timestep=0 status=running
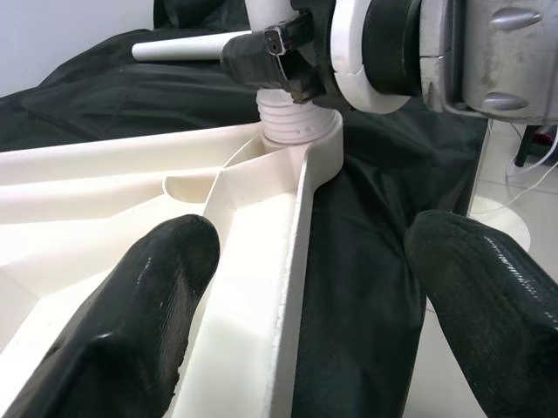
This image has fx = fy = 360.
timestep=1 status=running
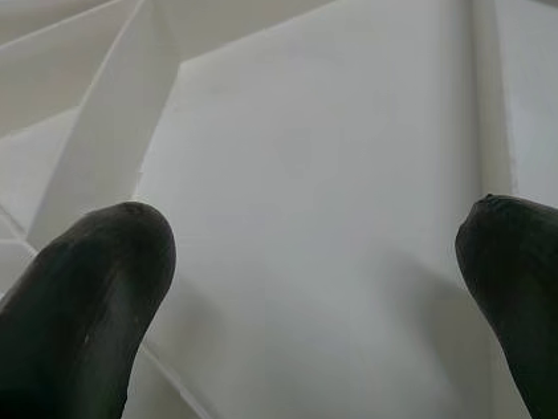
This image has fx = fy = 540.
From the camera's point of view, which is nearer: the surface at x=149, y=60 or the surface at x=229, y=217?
surface at x=229, y=217
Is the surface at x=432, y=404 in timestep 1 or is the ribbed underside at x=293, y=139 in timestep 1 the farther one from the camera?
ribbed underside at x=293, y=139 in timestep 1
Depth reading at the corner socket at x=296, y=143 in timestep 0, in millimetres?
210
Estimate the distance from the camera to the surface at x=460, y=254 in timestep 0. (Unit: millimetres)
75
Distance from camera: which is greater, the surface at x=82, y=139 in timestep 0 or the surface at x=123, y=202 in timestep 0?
surface at x=82, y=139 in timestep 0
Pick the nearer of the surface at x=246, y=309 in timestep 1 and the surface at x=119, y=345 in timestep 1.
surface at x=119, y=345 in timestep 1
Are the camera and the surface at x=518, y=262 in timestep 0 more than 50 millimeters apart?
Yep
